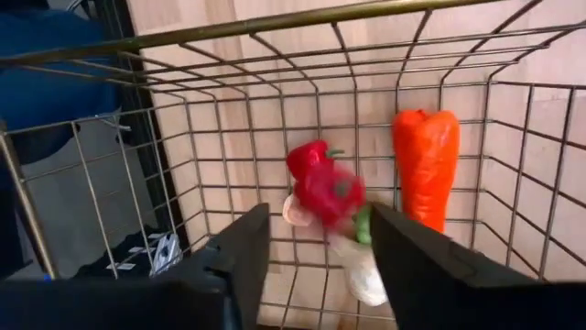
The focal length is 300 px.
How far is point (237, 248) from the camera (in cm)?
6.9
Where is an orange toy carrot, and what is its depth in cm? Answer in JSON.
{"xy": [426, 132], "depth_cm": 18.6}
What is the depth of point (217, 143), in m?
0.270
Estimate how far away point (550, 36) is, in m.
0.183
